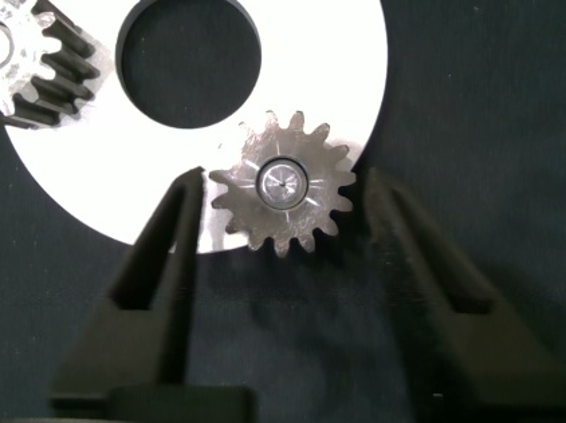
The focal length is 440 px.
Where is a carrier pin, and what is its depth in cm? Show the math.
Pixel: (283, 184)
Opposite edges: (264, 165), (301, 202)
Span in the image = sqrt((301 - 264)**2 + (202 - 165)**2) = 52 px
Physical span ~ 1.5 cm
Distance from the camera = focal length * physical span / span in the image = 440 * 1.5 / 52 = 12.7 cm
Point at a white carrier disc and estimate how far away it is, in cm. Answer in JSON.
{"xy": [349, 34], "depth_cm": 15.2}
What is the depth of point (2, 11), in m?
0.12
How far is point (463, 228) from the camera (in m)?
0.16
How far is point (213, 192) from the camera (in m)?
0.14
